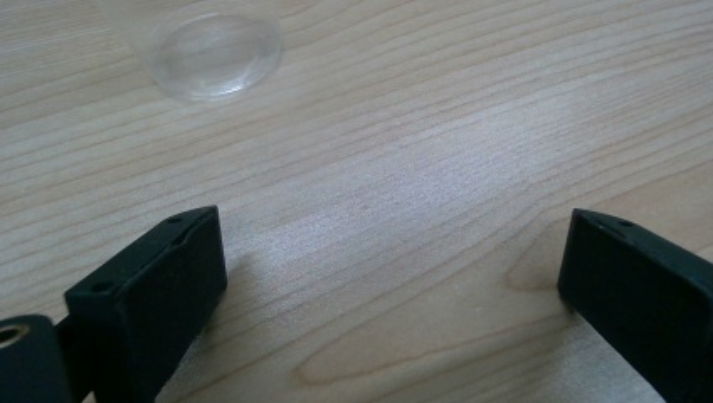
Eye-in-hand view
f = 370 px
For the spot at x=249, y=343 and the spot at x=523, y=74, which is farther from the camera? spot at x=523, y=74
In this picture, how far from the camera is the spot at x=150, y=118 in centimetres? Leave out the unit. 12.4
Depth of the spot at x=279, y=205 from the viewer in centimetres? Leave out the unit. 11.0
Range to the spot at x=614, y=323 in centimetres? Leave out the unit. 7.3
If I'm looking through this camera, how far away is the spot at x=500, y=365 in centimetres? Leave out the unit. 9.0
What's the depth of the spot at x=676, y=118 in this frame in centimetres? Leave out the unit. 12.5
